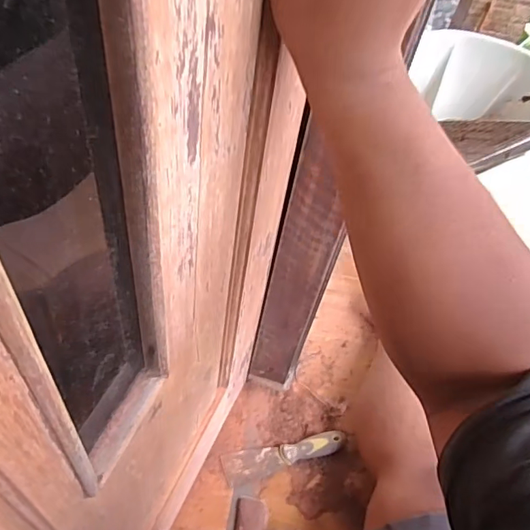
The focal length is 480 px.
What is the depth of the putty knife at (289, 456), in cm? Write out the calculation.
Edge pixels: (224, 473), (343, 445)
Actual size across the view ≈ 18.3 cm
Size in the image = √((343 − 224)² + (473 − 445)²) = 122 px
Depth = focal length × actual size / size in the image = 480 × 18.3 / 122 = 72.0 cm
